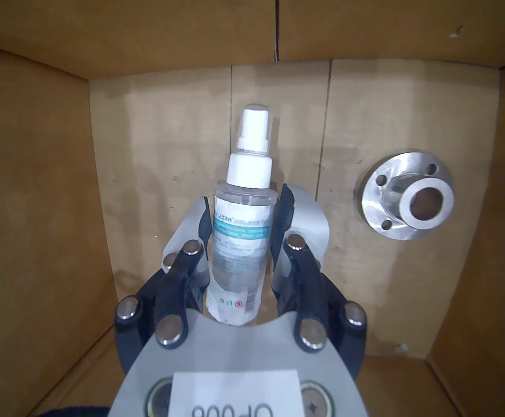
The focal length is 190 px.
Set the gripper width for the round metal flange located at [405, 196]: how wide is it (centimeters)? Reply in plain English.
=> The real-world width of the round metal flange located at [405, 196] is close to 5.9 centimeters.
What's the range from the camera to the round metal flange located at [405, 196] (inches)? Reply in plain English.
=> The depth of the round metal flange located at [405, 196] is 4.0 inches.
